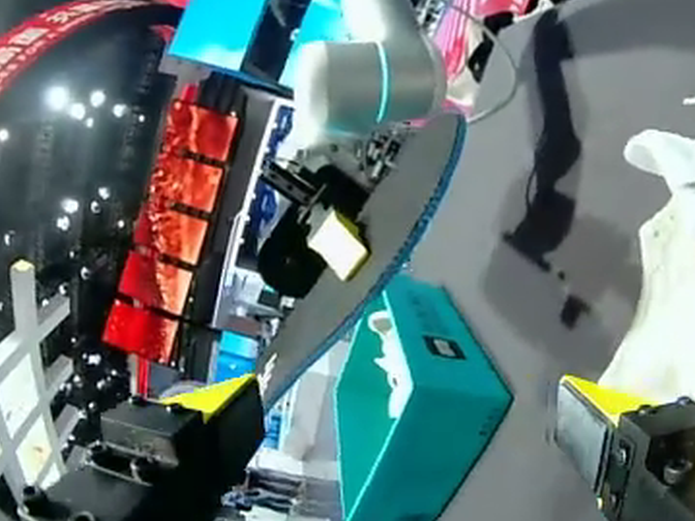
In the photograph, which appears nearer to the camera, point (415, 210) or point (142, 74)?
point (415, 210)

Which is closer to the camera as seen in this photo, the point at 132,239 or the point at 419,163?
the point at 419,163

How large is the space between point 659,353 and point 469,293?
489 mm

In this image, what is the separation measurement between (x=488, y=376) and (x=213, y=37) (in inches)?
104.42

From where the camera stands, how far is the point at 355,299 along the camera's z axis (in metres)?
0.204

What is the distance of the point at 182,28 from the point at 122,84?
10.180 ft

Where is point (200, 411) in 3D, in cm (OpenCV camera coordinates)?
(-3.2, 3.2, 7.9)

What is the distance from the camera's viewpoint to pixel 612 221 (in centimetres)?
37.1

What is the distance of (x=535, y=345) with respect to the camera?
1.503 feet

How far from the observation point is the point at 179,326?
18.957 ft

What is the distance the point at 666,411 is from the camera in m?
0.060

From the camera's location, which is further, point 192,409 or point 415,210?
point 415,210

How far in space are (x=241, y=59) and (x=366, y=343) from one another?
2266mm

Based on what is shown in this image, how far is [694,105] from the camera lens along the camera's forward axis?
26.8 centimetres

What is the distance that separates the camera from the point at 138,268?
5537 millimetres

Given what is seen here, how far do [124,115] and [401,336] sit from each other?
19.043 feet

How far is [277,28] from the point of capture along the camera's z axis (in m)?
2.629

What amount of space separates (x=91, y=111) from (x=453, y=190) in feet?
17.386

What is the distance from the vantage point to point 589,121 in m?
0.447

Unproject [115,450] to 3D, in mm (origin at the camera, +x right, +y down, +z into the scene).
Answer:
(-47, 36, 64)

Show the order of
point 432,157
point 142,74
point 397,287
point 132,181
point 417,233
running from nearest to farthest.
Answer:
1. point 417,233
2. point 432,157
3. point 397,287
4. point 142,74
5. point 132,181

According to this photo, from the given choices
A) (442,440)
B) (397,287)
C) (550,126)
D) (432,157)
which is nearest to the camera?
(432,157)

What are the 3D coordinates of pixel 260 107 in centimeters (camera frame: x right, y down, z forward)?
(-121.1, -197.2, 507.9)
